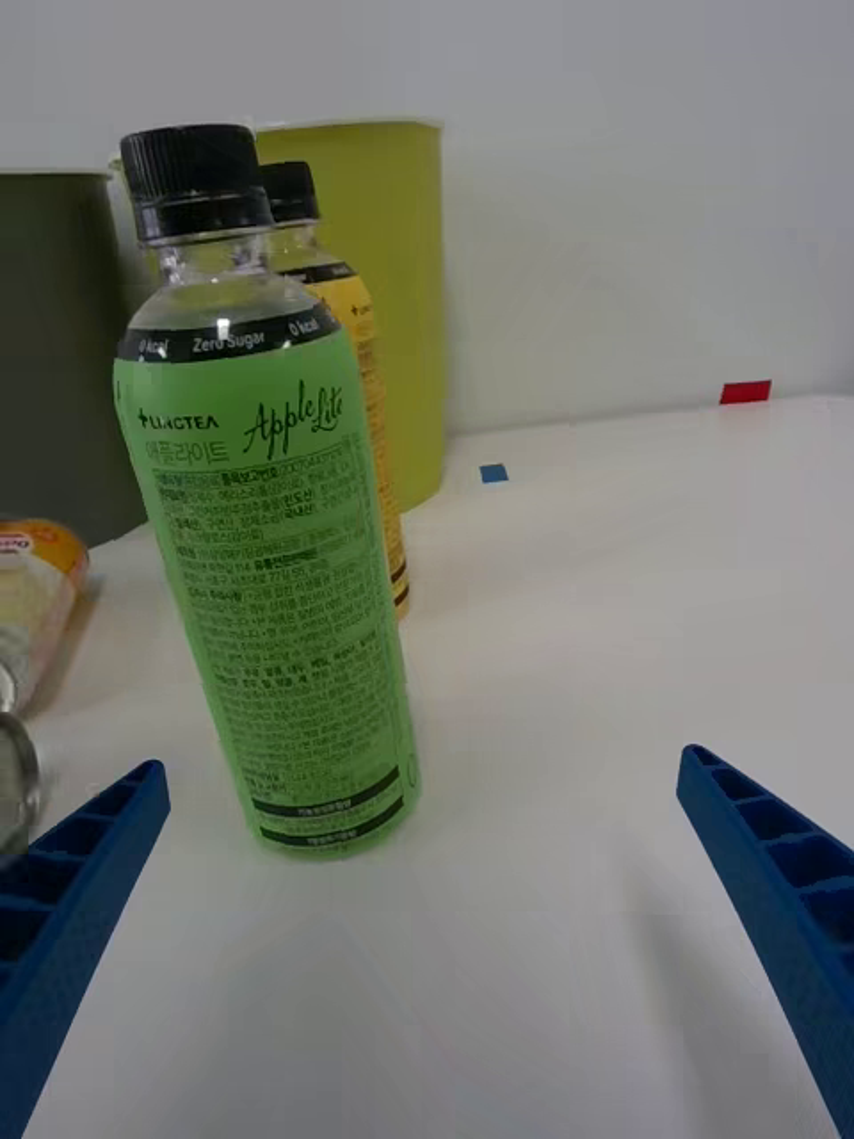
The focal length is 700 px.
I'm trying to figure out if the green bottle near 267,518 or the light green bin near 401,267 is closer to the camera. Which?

the green bottle

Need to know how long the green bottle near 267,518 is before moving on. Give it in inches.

7.8 in

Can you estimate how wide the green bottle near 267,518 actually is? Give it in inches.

2.3 in

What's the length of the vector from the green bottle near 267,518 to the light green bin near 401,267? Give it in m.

0.294 m

